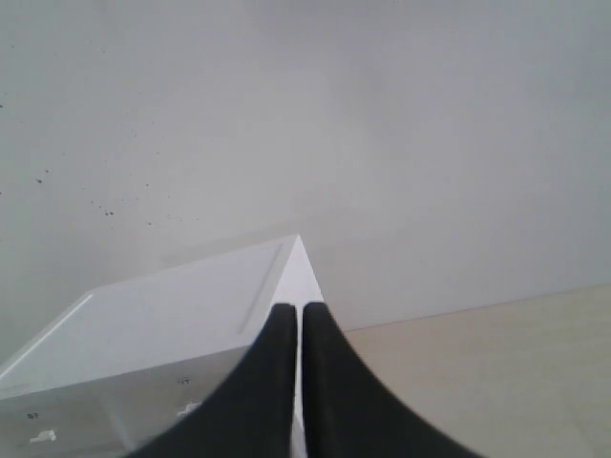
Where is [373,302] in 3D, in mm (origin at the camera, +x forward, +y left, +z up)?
(790, -117, -156)

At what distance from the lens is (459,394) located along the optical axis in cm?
60.4

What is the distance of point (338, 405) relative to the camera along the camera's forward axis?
73 mm

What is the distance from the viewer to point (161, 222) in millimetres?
791

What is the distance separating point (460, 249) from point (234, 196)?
36.6 cm

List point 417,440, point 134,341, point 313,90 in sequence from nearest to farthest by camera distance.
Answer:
point 417,440
point 134,341
point 313,90

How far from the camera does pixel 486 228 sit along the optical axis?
2.355ft

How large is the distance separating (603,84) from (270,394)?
2.304 ft

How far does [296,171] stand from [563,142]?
379mm

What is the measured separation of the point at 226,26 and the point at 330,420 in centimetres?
66.8

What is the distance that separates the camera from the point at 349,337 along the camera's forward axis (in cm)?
80.9

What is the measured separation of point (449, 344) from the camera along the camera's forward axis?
2.316ft

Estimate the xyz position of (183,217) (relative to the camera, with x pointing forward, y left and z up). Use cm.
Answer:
(78.2, 19.9, -1.2)

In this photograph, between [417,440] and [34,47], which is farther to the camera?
[34,47]

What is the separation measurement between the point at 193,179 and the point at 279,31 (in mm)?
265

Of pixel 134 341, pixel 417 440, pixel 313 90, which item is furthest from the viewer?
pixel 313 90

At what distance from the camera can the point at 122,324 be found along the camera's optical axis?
54.0cm

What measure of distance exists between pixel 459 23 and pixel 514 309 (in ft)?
1.42

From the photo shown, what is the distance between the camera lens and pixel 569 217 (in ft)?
2.27

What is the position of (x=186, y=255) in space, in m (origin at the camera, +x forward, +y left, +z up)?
(0.808, 0.201, -0.078)

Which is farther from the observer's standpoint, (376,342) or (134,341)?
(376,342)

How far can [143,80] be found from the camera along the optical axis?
27.84 inches
